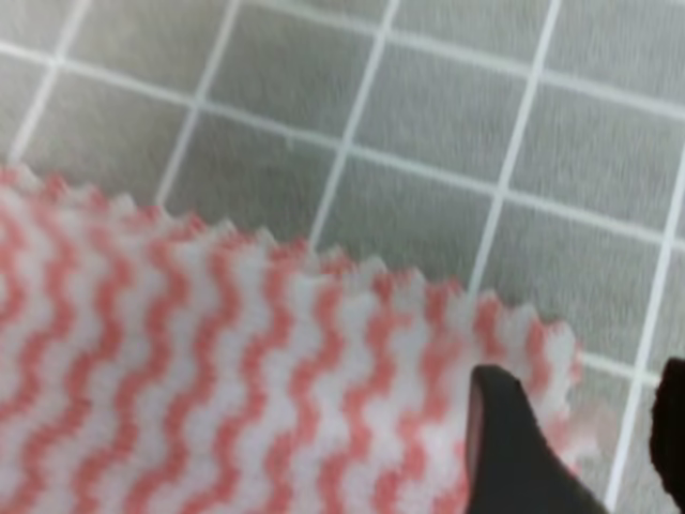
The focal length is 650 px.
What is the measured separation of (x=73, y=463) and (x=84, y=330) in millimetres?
38

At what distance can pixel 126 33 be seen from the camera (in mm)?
221

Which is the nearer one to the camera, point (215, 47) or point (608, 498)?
point (608, 498)

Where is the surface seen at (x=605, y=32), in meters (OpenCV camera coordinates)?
(0.089, -0.079, 0.213)

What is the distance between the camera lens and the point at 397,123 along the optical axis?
0.687ft

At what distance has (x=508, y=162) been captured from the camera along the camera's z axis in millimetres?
205

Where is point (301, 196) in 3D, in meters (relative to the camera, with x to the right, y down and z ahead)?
(-0.009, -0.025, 0.205)

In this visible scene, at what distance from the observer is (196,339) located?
0.632 ft

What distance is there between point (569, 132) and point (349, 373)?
0.103m

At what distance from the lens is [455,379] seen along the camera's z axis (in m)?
0.188

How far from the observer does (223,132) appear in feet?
0.693

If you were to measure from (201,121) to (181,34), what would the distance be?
0.032 meters

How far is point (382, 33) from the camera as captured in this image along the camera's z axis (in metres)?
0.217

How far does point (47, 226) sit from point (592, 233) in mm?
166

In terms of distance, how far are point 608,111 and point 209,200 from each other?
12.9cm

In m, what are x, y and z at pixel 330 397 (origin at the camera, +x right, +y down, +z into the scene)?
(0.000, 0.035, 0.188)

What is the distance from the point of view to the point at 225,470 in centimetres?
18.5

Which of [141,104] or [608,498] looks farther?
[141,104]

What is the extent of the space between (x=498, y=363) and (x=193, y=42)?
143 mm

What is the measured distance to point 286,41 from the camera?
0.218 m
